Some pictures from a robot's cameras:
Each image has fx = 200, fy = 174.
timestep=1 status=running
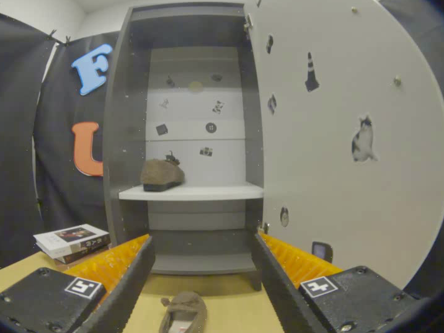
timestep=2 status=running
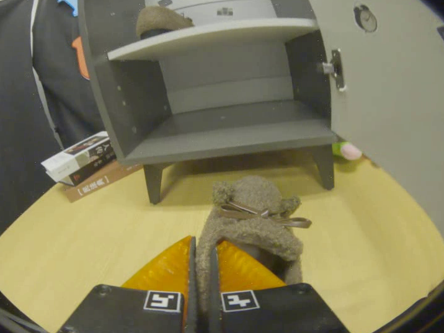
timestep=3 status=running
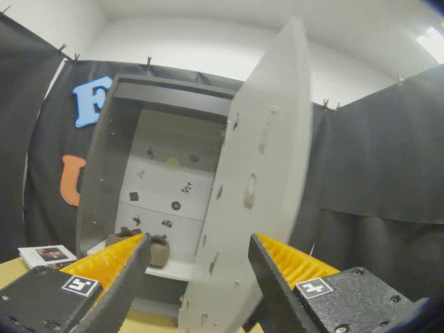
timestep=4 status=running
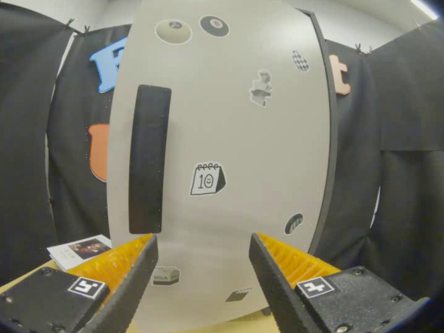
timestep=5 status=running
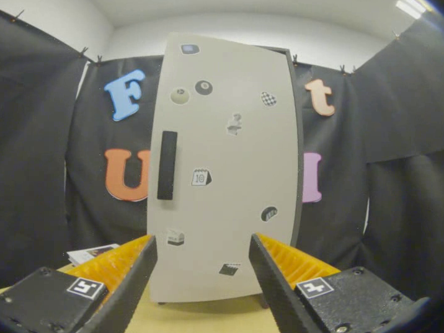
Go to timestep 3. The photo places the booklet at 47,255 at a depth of 0.561 metres.
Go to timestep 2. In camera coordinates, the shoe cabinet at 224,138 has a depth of 0.311 metres.
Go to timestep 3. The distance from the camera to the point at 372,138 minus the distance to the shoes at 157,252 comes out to 0.238 metres.
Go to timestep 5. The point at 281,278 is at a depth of 0.092 metres.
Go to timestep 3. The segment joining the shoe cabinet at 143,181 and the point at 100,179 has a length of 0.227 metres.
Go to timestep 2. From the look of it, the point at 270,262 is 0.129 metres from the camera.
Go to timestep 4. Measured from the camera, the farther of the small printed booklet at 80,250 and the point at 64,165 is the point at 64,165.
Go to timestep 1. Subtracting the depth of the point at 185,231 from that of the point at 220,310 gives -0.268 metres.
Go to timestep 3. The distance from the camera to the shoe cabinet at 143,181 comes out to 0.767 metres.
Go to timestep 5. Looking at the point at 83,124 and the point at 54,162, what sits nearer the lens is the point at 54,162.
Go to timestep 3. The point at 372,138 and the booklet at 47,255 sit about 1.672 metres from each other.
